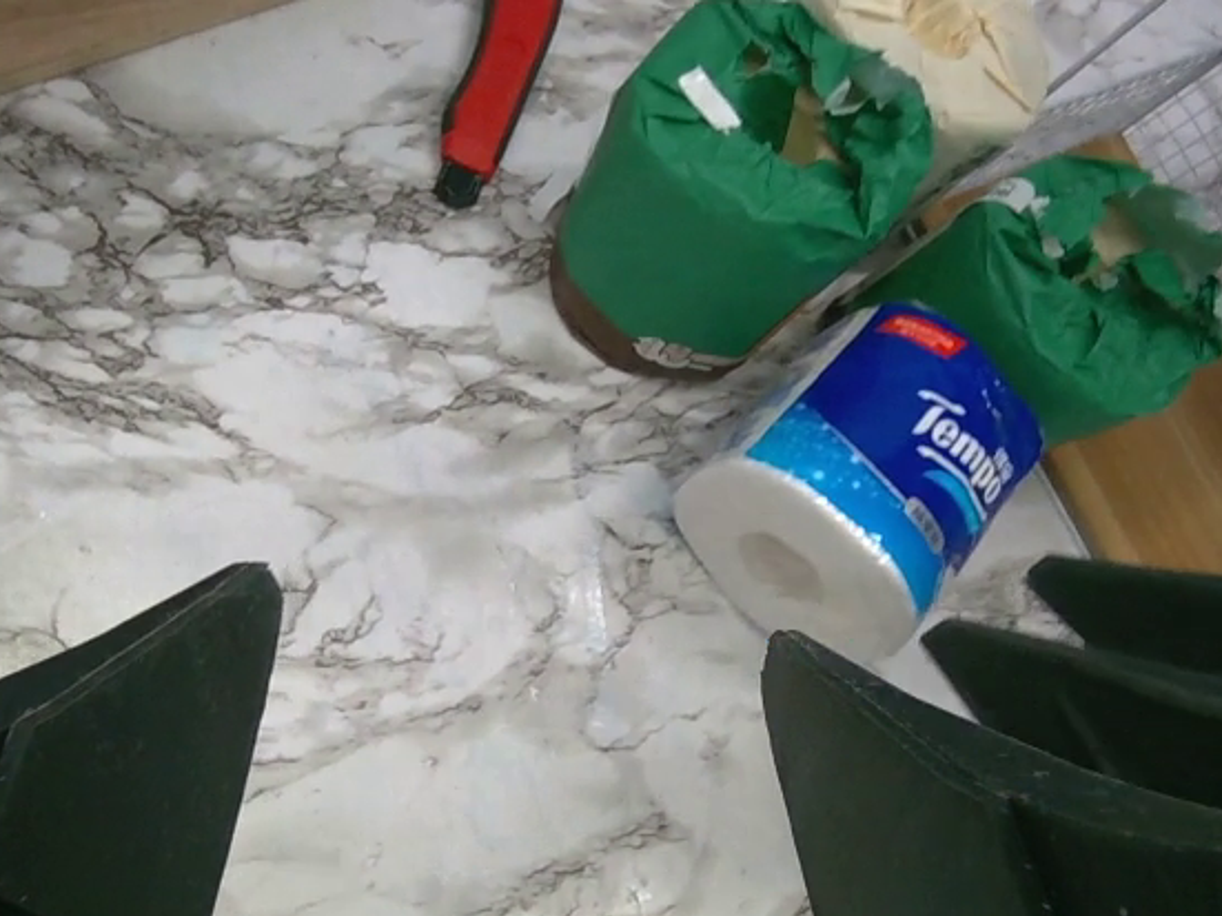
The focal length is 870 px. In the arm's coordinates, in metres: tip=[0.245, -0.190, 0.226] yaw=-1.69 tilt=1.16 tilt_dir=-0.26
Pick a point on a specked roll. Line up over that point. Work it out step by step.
Specked roll: pixel (852, 493)
Where the gripper would land: (361, 720)
Gap right in the image ~ 0.158 m
Gap up in the image ~ 0.076 m
Image right, in the arm's axes = (cos(yaw), sin(yaw)) = (cos(-1.69), sin(-1.69)) = (-0.119, -0.993)
Image up, in the arm's axes = (-sin(yaw), cos(yaw)) = (0.993, -0.119)
Move = gap right * image right + gap up * image up = 0.158 * (-0.119, -0.993) + 0.076 * (0.993, -0.119) = (0.057, -0.166) m
Target = tip + move = (0.245, -0.190) + (0.057, -0.166) = (0.302, -0.356) m
Distance to move = sqrt(0.057**2 + (-0.166)**2) = 0.176 m
Lined up before moving (within 0.02 m)? 0.176 >= 0.02, so no
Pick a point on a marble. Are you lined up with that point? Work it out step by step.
Marble: pixel (167, 327)
Where the gripper would land: (361, 720)
Gap right in the image ~ -0.087 m
Gap up in the image ~ 0.156 m
Image right, in the arm's axes = (cos(yaw), sin(yaw)) = (cos(-1.69), sin(-1.69)) = (-0.119, -0.993)
Image up, in the arm's axes = (-sin(yaw), cos(yaw)) = (0.993, -0.119)
Move = gap right * image right + gap up * image up = -0.087 * (-0.119, -0.993) + 0.156 * (0.993, -0.119) = (0.165, 0.068) m
Target = tip + move = (0.245, -0.190) + (0.165, 0.068) = (0.410, -0.122) m
Distance to move = sqrt(0.165**2 + 0.068**2) = 0.178 m
Lined up (within 0.02 m)? 0.178 >= 0.02, so no
